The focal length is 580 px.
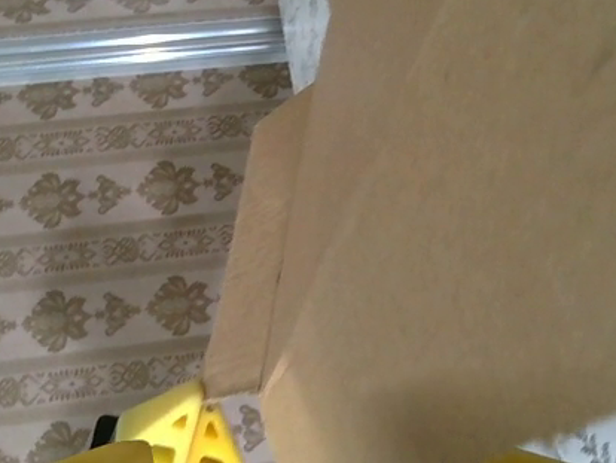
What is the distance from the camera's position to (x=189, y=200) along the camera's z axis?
68.2 centimetres

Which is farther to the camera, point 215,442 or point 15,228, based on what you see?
point 15,228

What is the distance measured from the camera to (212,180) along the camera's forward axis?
2.270 feet

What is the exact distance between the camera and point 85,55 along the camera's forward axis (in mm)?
704

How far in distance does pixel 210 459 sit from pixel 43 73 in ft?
2.08

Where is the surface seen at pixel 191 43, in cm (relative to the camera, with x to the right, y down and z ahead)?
(-14.5, -23.1, 71.9)

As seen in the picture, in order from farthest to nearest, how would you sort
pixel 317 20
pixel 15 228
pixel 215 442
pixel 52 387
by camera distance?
pixel 15 228 > pixel 52 387 > pixel 317 20 > pixel 215 442

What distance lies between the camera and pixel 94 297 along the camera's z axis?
0.64 m

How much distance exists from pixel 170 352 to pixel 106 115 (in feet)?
0.98

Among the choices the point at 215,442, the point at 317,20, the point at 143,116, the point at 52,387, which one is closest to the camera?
the point at 215,442

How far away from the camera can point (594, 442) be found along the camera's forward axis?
170 millimetres

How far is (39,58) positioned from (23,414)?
1.363ft

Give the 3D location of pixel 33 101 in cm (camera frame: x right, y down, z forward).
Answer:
(-33.5, -15.8, 69.9)

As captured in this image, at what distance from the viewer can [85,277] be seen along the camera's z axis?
641mm

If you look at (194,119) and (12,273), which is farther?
(194,119)

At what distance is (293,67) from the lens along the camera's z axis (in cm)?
62.5

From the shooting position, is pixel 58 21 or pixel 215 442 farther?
pixel 58 21

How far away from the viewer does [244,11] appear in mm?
715

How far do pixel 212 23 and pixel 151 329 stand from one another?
0.38m

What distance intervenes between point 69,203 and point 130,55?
0.20 metres

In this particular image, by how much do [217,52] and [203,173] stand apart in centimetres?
15.7

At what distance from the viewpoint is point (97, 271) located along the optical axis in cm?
64.5

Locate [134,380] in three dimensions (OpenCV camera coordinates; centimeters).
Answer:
(-18.6, 16.0, 61.3)
